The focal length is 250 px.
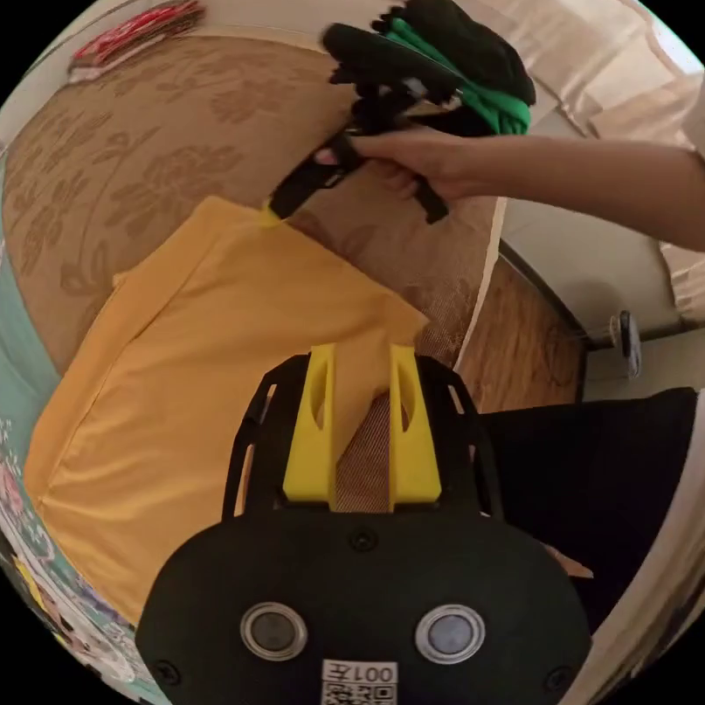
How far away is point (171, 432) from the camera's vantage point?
0.13 metres

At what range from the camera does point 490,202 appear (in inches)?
10.22

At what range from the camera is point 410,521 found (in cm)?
4.9

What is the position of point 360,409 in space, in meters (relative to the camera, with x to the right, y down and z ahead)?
(0.005, 0.039, 0.165)

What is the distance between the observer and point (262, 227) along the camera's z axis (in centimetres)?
18.9

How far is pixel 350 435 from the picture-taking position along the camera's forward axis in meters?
0.16

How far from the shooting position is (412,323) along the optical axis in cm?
19.2

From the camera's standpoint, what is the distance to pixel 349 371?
170 mm

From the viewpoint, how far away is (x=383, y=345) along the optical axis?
0.18 m

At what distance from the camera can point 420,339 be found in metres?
0.20
